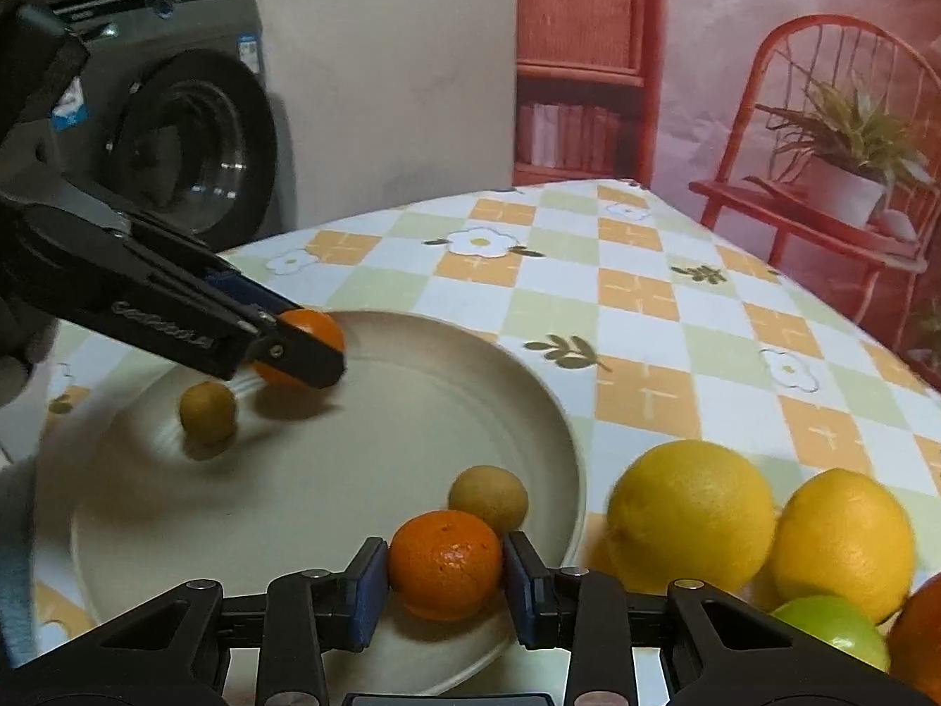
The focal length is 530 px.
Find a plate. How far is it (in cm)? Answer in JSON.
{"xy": [317, 474], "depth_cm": 21.2}
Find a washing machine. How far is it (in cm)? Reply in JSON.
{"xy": [164, 121], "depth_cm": 83.7}
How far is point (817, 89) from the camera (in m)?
0.49
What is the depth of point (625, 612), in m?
0.08
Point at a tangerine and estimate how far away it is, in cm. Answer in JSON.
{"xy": [446, 556], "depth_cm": 13.3}
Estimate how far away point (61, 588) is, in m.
0.17
